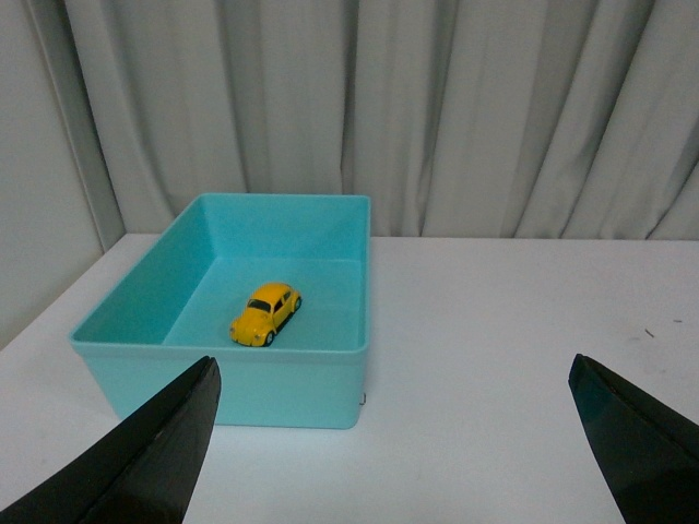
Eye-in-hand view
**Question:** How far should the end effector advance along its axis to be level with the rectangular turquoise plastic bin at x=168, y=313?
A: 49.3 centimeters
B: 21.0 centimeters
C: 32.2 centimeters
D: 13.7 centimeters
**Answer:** C

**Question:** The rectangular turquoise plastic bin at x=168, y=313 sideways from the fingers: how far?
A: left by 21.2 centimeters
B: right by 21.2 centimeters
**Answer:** A

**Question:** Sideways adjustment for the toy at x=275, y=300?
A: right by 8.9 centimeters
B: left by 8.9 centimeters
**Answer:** B

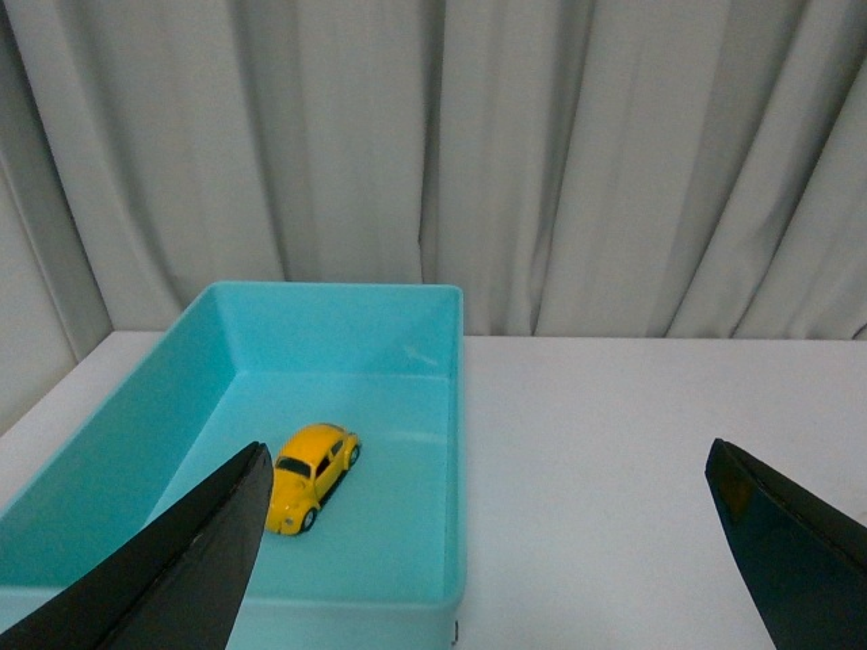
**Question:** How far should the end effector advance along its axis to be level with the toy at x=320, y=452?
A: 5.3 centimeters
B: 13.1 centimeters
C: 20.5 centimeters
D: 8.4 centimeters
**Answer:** C

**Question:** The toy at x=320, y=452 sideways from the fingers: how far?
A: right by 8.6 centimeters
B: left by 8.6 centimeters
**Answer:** B

